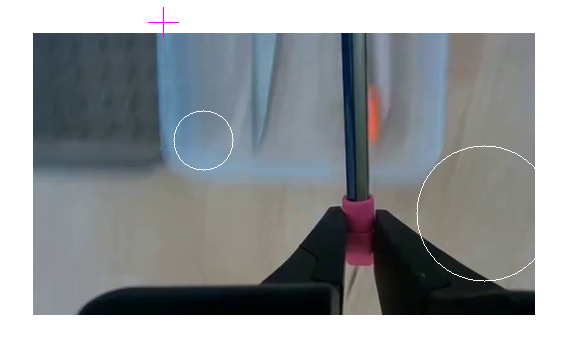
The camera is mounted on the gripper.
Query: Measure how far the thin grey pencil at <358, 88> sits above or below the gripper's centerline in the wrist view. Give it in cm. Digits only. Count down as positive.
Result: -4.6
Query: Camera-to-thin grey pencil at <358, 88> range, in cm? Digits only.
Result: 9.0
